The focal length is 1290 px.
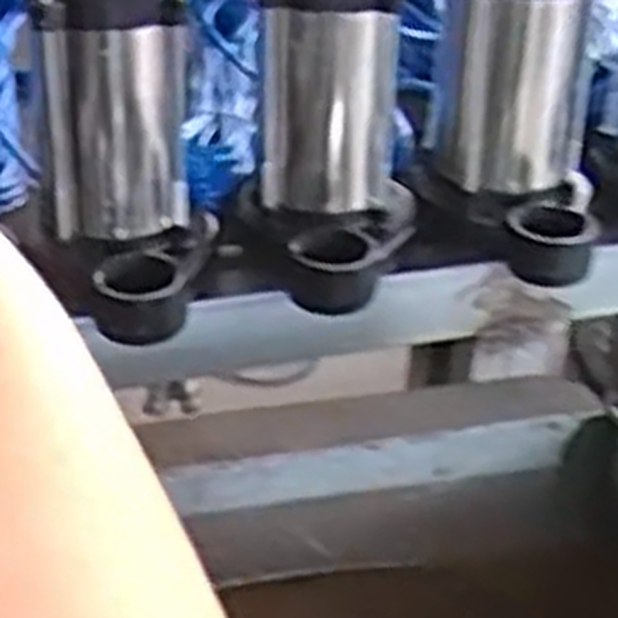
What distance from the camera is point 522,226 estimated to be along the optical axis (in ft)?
2.739

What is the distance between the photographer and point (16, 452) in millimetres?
271

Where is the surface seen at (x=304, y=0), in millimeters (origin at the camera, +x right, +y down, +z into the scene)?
(-2, -186, 770)

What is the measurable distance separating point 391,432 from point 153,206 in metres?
0.214

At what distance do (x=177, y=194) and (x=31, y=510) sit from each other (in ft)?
1.761

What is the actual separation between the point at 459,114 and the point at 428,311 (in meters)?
0.141

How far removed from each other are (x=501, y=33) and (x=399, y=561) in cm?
34.4

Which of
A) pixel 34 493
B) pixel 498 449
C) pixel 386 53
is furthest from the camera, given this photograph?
pixel 386 53

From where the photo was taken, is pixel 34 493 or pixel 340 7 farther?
pixel 340 7

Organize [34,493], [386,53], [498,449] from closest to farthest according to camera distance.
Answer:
[34,493], [498,449], [386,53]

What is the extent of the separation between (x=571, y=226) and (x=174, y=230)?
0.251 metres

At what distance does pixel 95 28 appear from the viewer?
2.345ft

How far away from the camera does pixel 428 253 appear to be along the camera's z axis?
868mm

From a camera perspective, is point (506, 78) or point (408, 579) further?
point (506, 78)

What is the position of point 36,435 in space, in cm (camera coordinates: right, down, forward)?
(-5.8, 2.7, 27.2)

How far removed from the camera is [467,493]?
752 millimetres

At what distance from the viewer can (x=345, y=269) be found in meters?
0.774

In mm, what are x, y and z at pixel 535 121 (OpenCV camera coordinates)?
(159, -132, 906)

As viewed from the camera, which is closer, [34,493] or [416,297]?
[34,493]

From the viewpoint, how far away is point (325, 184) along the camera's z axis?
842 mm

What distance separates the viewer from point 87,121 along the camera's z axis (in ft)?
2.590

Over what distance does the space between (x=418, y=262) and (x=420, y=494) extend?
18.5 cm

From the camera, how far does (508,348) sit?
911 mm
